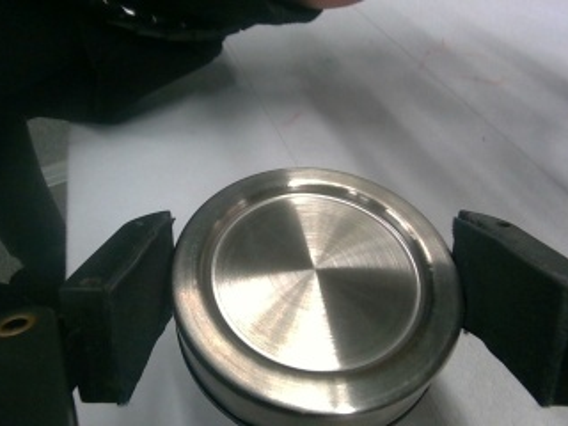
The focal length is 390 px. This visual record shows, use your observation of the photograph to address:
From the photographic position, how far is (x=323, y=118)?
19.8 cm

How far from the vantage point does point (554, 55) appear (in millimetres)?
211

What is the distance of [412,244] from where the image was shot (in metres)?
0.09

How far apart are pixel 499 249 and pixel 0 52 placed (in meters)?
0.23

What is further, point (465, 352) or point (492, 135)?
point (492, 135)

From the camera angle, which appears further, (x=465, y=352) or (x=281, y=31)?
(x=281, y=31)

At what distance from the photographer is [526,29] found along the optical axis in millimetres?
228

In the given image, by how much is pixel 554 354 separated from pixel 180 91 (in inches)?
8.43

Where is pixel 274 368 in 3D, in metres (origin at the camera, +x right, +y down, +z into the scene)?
(-0.002, 0.029, 0.071)

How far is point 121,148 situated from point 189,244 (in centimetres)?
13.7

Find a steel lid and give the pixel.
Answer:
(315, 290)

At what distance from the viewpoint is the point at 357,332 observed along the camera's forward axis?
77mm

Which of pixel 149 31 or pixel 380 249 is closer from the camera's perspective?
pixel 380 249

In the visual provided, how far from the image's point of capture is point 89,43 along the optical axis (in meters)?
0.18

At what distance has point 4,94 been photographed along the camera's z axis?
7.92 inches

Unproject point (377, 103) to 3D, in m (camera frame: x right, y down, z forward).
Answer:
(0.048, -0.057, 0.201)

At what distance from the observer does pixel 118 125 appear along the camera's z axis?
21.2 centimetres

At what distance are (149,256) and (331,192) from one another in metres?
0.05
